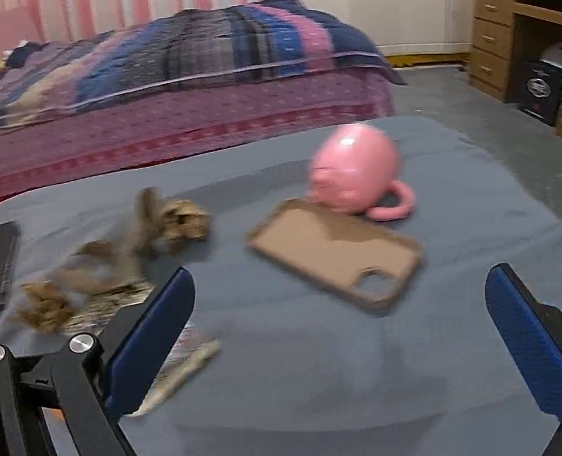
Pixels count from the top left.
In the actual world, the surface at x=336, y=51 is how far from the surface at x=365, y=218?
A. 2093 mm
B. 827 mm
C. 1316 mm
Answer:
B.
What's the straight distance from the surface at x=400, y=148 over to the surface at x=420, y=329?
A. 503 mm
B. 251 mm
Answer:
B.
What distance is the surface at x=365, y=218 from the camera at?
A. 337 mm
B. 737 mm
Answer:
A.
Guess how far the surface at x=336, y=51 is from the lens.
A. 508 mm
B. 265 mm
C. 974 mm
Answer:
C.
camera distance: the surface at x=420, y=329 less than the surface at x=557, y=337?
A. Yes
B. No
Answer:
B.
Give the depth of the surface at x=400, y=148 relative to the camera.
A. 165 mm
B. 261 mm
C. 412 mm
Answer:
C.
